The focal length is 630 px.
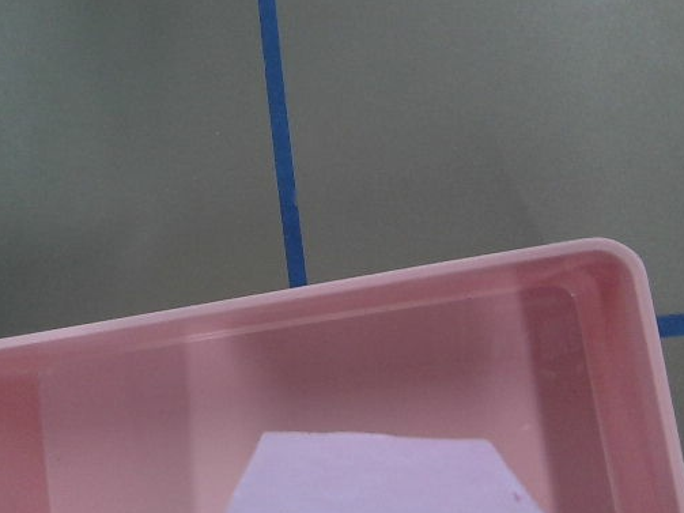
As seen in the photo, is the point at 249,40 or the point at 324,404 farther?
the point at 249,40

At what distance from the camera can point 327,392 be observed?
32.8 cm

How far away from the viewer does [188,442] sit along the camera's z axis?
345 millimetres

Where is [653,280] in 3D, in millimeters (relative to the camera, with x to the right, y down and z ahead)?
(146, 11, 298)

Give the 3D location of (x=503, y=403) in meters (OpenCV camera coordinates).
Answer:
(0.078, 0.071, 0.307)

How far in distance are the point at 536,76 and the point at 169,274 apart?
22.4 cm

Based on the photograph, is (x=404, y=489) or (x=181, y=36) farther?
(x=181, y=36)

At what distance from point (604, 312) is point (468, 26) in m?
0.160

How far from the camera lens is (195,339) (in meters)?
0.348

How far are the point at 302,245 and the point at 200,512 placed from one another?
0.156 meters

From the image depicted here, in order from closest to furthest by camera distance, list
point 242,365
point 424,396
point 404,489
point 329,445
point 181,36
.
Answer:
point 404,489, point 329,445, point 424,396, point 242,365, point 181,36

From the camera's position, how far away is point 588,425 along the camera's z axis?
0.297 metres

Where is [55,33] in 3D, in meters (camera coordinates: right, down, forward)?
(-0.181, -0.141, 0.389)

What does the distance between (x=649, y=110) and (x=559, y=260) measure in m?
0.129

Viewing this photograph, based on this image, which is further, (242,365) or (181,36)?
(181,36)

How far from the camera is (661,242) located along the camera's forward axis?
29.9 centimetres

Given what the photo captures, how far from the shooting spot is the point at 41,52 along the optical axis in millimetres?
390

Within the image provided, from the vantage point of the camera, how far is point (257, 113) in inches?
13.85

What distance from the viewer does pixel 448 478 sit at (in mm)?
146

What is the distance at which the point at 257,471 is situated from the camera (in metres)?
0.133

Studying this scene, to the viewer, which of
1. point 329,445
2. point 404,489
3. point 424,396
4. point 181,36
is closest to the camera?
point 404,489

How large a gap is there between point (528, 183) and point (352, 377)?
0.434ft

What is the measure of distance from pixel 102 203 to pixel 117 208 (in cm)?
1.1
